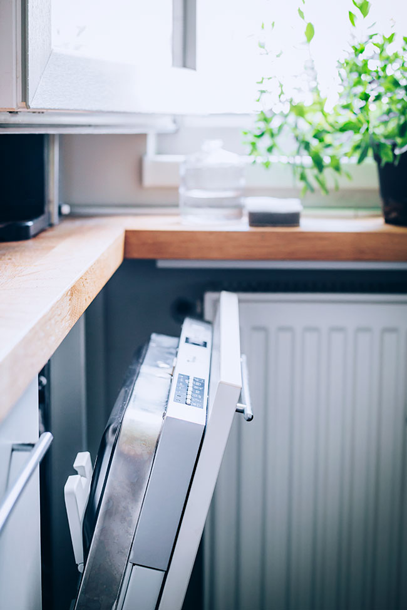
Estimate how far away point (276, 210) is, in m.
1.005
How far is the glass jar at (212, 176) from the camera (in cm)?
113.2
